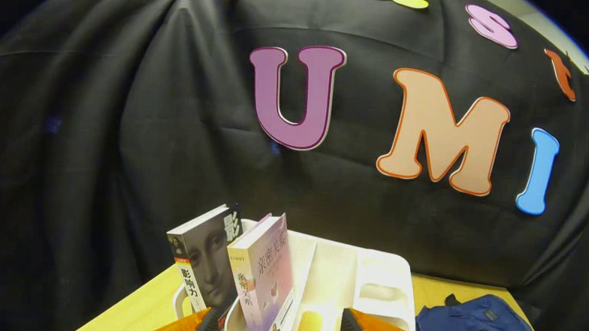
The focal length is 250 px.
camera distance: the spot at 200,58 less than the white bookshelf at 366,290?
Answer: No
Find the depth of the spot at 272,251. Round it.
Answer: ~33 cm
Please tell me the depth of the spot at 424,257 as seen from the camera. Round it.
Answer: ~57 cm
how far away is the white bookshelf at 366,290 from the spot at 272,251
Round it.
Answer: ~17 cm
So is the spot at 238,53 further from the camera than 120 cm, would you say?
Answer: No
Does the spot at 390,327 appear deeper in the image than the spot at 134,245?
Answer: No
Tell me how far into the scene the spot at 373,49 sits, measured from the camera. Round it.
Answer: ~49 cm
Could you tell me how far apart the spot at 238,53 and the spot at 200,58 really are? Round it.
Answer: ~10 cm
